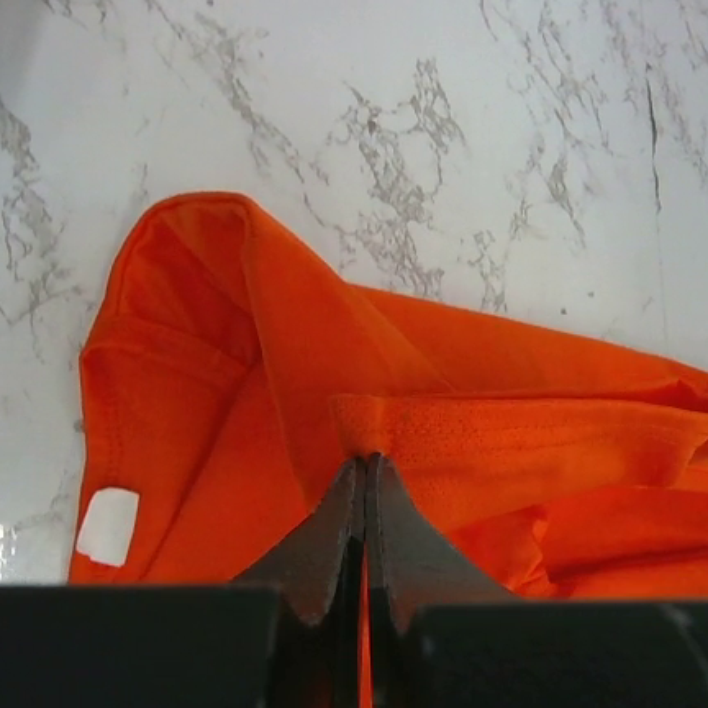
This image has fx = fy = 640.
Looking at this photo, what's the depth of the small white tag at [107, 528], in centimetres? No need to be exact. approximately 23 centimetres
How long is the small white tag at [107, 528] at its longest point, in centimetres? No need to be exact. approximately 3 centimetres
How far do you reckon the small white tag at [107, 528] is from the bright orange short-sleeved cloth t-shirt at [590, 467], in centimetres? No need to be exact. approximately 18 centimetres
